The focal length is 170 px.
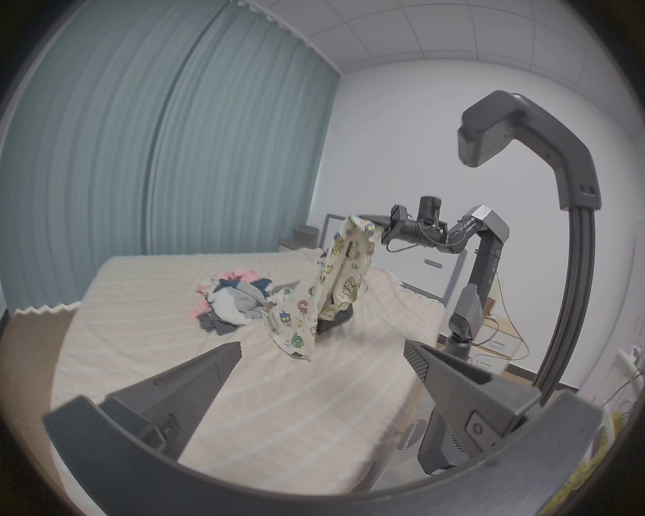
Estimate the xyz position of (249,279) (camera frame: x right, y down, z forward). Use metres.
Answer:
(-0.329, 0.099, 0.753)

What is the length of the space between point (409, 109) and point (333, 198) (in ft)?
4.208

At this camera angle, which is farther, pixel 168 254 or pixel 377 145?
pixel 377 145

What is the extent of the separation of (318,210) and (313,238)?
14.21 inches

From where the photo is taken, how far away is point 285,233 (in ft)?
6.741

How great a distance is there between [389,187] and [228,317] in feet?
5.396

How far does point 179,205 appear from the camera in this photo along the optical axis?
3.566ft

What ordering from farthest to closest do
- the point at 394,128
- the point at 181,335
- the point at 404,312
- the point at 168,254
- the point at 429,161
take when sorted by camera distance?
the point at 394,128
the point at 429,161
the point at 168,254
the point at 404,312
the point at 181,335

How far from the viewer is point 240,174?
1393 mm

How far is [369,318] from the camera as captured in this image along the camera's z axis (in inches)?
32.11

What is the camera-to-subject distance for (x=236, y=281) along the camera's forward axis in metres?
0.696

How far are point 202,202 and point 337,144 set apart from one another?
5.320 feet

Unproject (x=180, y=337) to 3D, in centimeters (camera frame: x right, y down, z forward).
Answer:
(-45.7, 25.7, 43.5)

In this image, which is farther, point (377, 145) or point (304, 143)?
point (304, 143)

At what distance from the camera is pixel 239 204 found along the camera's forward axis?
1485mm

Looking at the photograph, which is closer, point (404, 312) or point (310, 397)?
point (310, 397)

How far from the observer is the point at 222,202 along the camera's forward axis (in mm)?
1358

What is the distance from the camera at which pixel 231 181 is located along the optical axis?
1.356 metres

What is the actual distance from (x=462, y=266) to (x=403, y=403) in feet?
3.842

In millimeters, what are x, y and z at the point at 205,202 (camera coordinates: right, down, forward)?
(-966, -458, 1244)

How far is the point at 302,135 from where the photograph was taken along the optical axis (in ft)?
5.648

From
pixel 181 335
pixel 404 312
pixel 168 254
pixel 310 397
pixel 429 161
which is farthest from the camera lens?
pixel 429 161

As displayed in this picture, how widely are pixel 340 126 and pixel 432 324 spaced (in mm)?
2250
